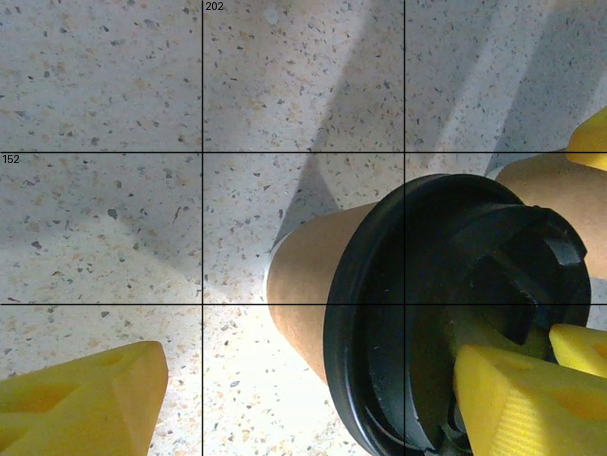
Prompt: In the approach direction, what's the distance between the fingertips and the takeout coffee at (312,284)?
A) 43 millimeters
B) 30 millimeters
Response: B) 30 millimeters

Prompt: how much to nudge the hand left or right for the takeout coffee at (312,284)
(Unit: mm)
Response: Right by 1 millimeter

